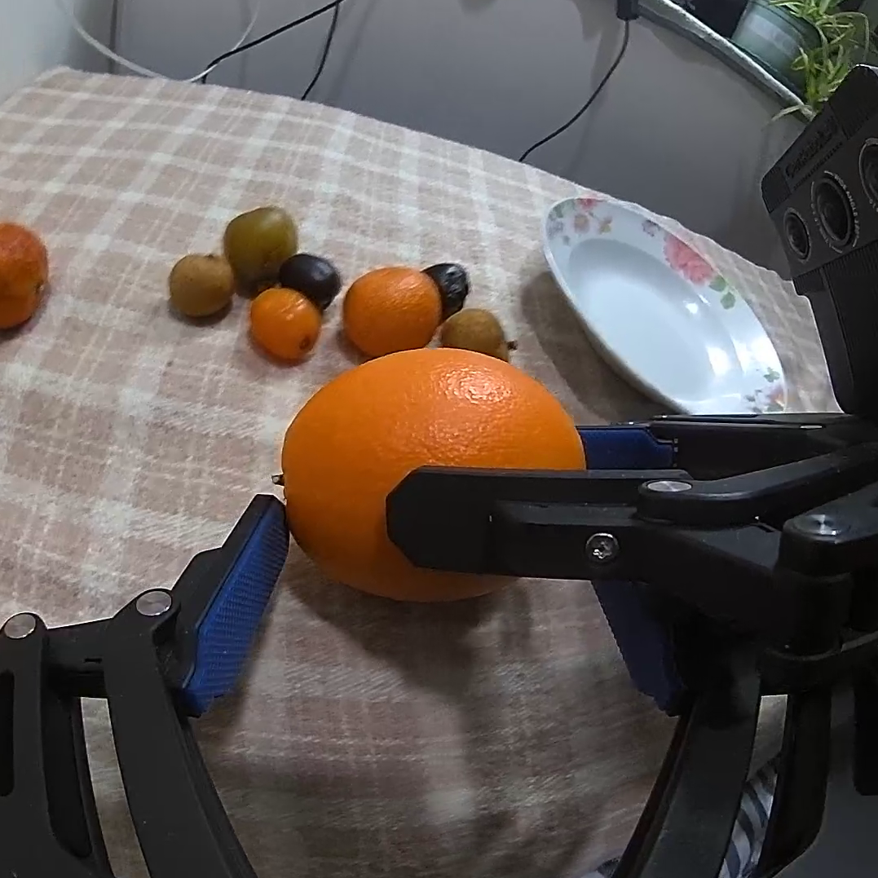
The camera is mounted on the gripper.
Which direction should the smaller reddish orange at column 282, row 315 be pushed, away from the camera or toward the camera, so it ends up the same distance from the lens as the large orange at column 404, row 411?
toward the camera
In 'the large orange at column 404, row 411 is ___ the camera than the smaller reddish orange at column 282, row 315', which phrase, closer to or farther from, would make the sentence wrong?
farther from
